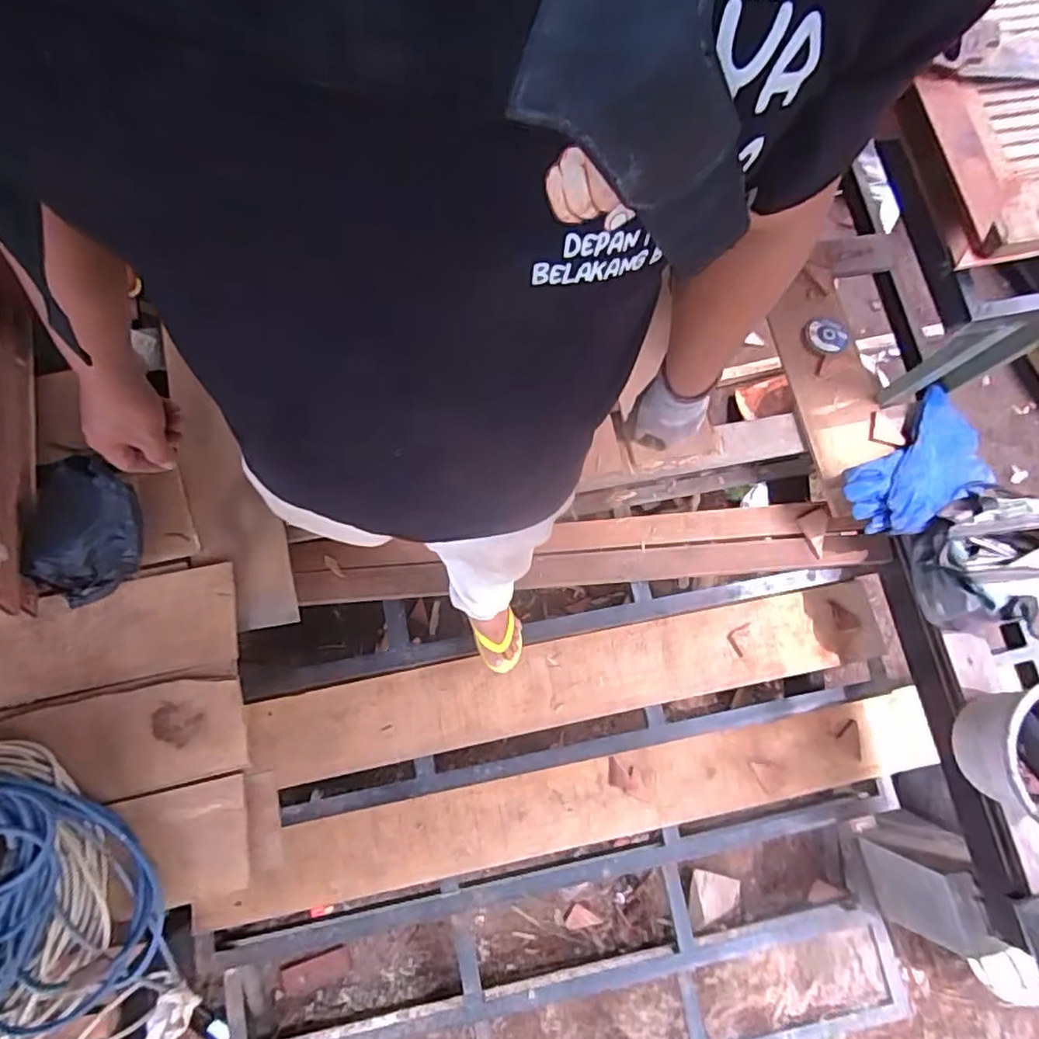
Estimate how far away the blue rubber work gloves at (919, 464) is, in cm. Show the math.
Opposite edges: (850, 511), (974, 428)
Physical size ~ 31.3 cm
Apparent size = sqrt((974 - 850)**2 + (511 - 428)**2) = 149 px
Focal length ~ 620 px
Depth = focal length * physical size / apparent size = 620 * 31.3 / 149 = 130.2 cm
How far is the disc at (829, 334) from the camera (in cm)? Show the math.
Opposite edges: (803, 337), (850, 337)
Physical size ~ 10.3 cm
Apparent size = 850 - 803 = 47 px
Depth = focal length * physical size / apparent size = 620 * 10.3 / 47 = 135.9 cm
